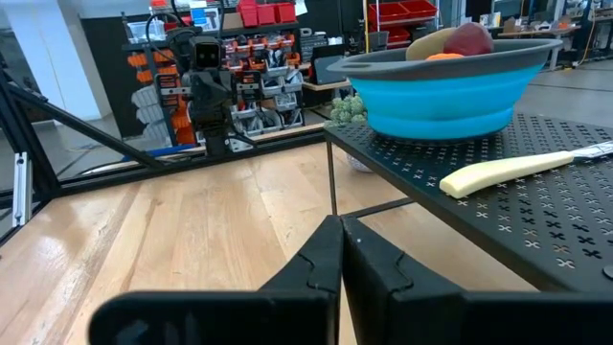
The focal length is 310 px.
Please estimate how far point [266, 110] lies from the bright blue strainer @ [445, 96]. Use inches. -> 87.2 in or so.
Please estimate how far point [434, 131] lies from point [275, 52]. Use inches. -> 86.4 in or so.
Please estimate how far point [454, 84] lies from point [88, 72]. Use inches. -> 174.3 in or so.
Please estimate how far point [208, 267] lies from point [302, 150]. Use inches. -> 13.2 in or so.
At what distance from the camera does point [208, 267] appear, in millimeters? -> Close to 332 mm.
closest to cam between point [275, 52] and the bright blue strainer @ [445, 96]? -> The nearer one is the bright blue strainer @ [445, 96].
